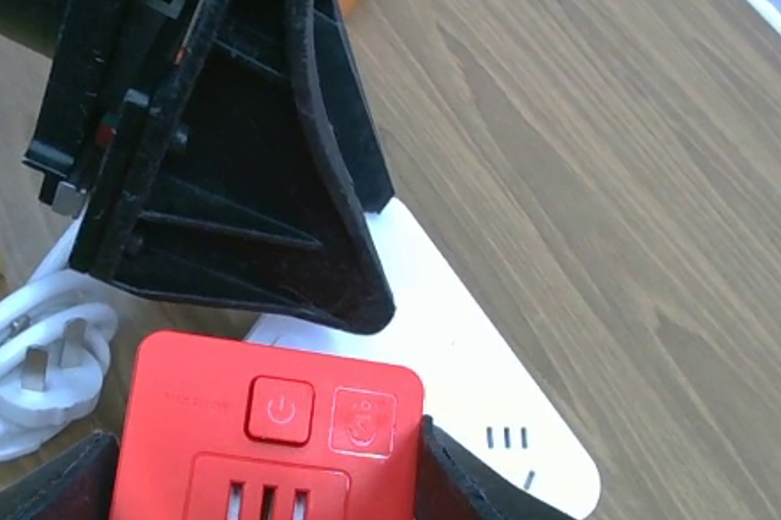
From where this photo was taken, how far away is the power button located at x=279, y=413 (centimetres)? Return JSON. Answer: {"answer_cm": 13.7}
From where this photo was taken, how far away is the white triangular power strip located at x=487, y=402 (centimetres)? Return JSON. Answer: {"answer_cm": 23.2}
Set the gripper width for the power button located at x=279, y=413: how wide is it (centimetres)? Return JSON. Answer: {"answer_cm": 1.2}
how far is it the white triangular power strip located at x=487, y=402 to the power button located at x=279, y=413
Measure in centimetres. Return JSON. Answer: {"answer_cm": 11.7}
